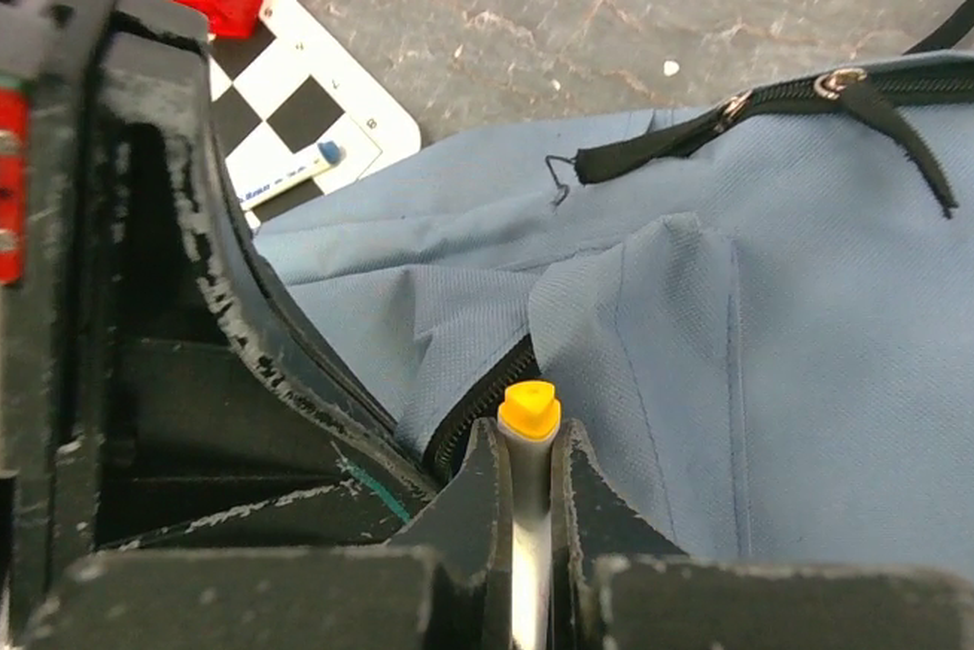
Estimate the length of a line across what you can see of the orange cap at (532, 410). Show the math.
Real span ≈ 1.3 cm
Edges: (498, 410), (560, 410)
Apparent span = 560 - 498 = 62 px
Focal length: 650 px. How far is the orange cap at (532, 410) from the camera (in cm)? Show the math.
Distance = focal length × real span / apparent span = 650 × 1.3 / 62 = 13.6 cm
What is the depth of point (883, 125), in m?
0.175
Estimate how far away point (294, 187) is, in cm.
34.2
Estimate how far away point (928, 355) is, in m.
0.172
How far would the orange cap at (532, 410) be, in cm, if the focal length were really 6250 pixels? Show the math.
Distance = focal length × real span / apparent span = 6250 × 1.3 / 62 = 131.0 cm
